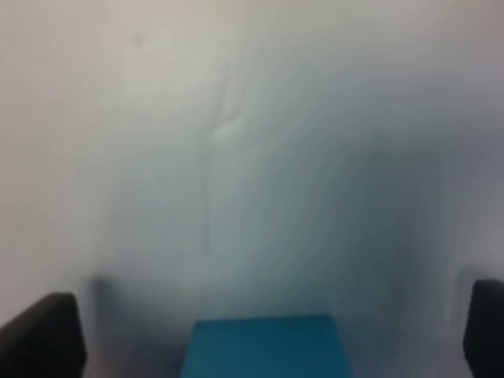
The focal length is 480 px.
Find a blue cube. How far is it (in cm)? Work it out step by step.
Location: (266, 346)
Opposite edges: (188, 346), (342, 346)
Size in the image = 342 − 188 = 154 px
True size ≈ 3.9 cm
Depth = focal length × true size ÷ size in the image = 480 × 3.9 ÷ 154 = 12.2 cm
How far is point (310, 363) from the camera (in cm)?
11.5
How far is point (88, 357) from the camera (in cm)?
13.7
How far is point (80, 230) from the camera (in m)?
0.130
